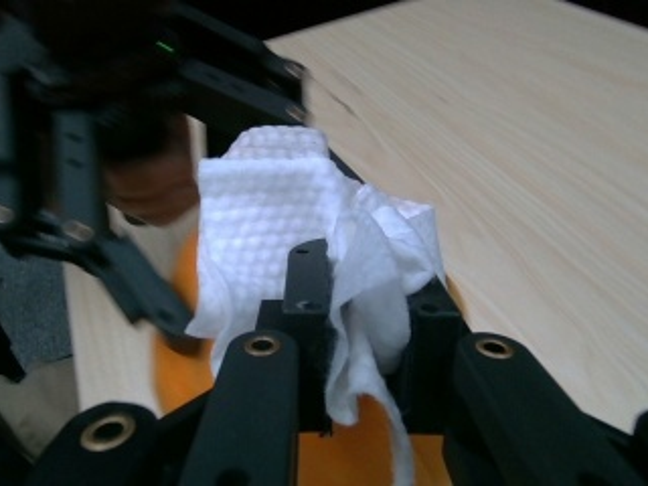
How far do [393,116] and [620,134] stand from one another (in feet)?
0.585

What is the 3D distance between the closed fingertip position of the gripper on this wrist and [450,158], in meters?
0.263

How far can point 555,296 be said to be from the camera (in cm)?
25.6

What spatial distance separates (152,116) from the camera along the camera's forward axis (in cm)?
16.0

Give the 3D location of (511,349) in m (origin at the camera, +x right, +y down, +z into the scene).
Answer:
(0.029, 0.016, 0.069)

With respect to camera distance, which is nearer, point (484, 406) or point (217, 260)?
point (484, 406)

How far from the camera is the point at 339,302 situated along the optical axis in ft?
0.253

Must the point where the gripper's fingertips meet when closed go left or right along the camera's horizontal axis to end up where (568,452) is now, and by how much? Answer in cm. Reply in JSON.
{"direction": "right", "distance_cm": 2.2}

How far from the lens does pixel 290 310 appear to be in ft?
0.239

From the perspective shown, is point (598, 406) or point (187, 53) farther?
point (598, 406)

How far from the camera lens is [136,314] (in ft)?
0.377

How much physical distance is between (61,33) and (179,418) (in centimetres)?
13.3

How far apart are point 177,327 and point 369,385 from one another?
0.046 m

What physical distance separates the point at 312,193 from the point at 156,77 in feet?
0.293

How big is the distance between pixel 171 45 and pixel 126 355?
0.575 ft

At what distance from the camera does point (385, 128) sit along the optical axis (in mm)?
384

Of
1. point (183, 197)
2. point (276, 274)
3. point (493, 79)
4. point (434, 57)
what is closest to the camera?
point (276, 274)

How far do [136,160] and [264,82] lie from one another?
0.199 feet

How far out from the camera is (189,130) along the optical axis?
19.0 centimetres

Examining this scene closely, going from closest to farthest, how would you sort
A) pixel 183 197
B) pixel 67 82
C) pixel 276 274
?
pixel 276 274, pixel 67 82, pixel 183 197

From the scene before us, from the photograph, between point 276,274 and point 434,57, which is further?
point 434,57

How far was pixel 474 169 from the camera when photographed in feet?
1.106

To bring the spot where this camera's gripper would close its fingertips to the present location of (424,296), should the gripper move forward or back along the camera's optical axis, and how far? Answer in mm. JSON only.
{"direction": "back", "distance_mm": 31}

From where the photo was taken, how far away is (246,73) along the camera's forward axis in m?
0.167

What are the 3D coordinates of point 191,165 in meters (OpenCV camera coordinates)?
(-0.059, -0.034, 0.192)

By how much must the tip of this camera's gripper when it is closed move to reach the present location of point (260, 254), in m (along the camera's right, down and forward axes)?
(-0.019, -0.004, -0.015)

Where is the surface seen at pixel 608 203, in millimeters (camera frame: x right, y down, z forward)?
(192, -27, 303)
